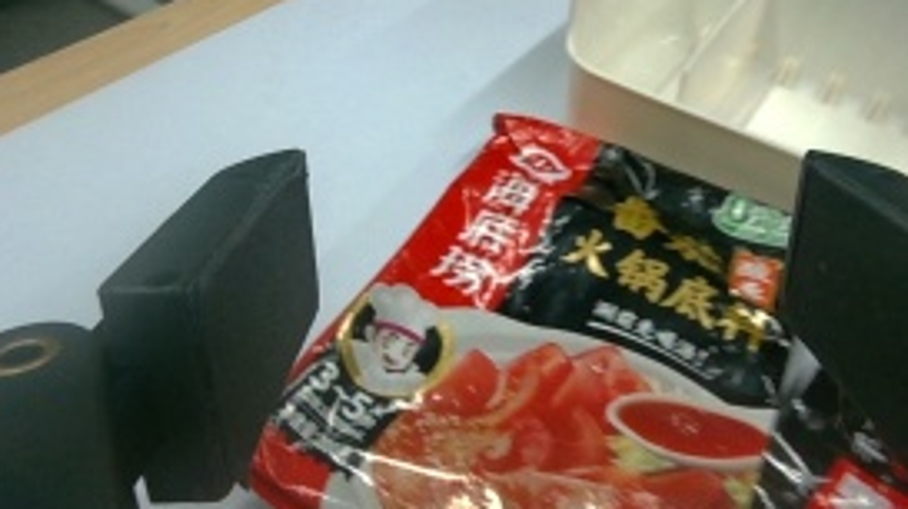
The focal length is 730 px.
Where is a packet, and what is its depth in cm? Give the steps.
Location: (507, 450)
Opposite edges: (349, 305), (755, 471)
Span in the image = sqrt((755 - 349)**2 + (471 - 305)**2) = 439 px
Physical span ~ 13.8 cm
Distance = focal length * physical span / span in the image = 730 * 13.8 / 439 = 22.9 cm
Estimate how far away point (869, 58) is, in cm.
38.2
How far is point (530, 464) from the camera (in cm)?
20.8
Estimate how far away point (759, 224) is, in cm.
29.4
